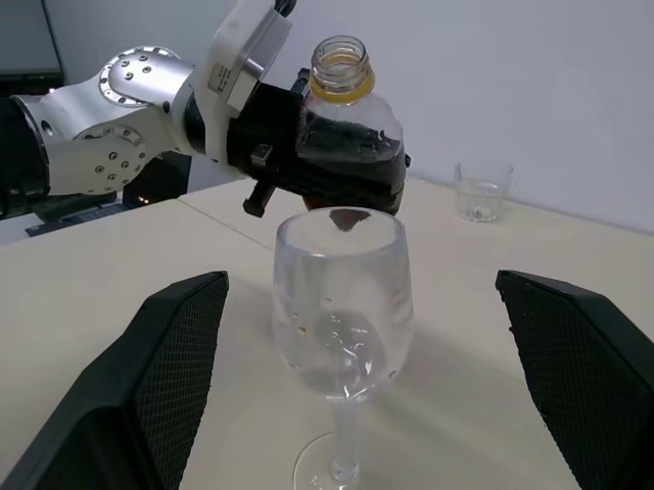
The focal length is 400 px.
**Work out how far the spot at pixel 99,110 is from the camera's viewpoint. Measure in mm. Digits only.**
258

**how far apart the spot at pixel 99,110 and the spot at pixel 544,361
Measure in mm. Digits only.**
279

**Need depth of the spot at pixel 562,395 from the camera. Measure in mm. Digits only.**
76

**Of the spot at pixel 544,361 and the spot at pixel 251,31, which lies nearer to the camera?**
spot at pixel 544,361

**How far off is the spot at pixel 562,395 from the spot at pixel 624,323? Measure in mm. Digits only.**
18

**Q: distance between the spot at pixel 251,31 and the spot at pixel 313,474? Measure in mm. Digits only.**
255

